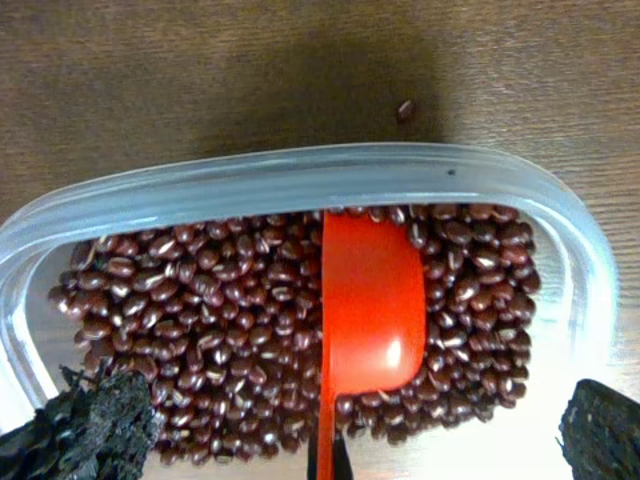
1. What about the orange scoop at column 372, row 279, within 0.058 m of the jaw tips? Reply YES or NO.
YES
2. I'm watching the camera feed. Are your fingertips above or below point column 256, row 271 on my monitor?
below
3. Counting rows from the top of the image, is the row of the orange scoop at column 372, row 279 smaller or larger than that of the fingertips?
smaller
